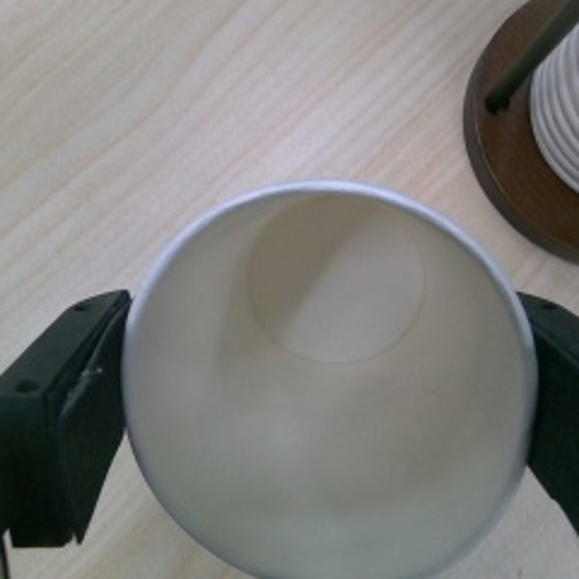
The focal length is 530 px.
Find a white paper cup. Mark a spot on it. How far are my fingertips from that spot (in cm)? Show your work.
Where the fingertips would meet: at (303, 324), depth ≈ 11.4 cm
White paper cup: at (331, 355), depth ≈ 12.5 cm
Ahead = object depth - fingertip depth = 12.5 - 11.4 = 1.1 cm
Right of the fingertips ≈ 0.8 cm
Down from the fingertips ≈ 0.8 cm
Distance = sqrt(ahead^2 + right^2 + down^2) = sqrt(1.1^2 + 0.8^2 + 0.8^2) = 1.6 cm
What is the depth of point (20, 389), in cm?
6.6
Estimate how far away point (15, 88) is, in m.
0.193
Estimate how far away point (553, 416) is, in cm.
7.3
